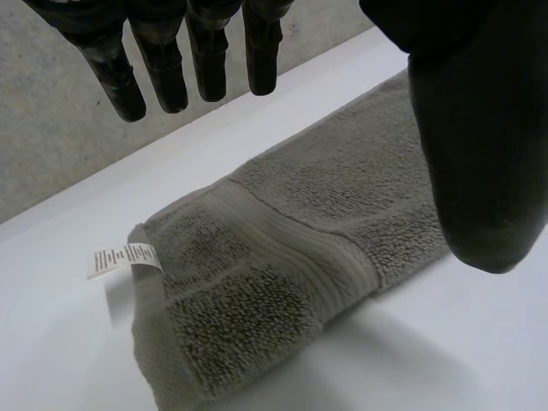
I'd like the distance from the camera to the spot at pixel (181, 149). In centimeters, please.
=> 50.4
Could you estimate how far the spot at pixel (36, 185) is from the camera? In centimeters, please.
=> 56.2
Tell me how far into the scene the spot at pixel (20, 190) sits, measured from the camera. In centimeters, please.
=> 55.3
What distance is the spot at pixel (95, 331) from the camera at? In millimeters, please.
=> 216
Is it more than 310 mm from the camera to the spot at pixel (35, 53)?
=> Yes
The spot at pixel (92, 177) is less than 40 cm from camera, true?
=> No
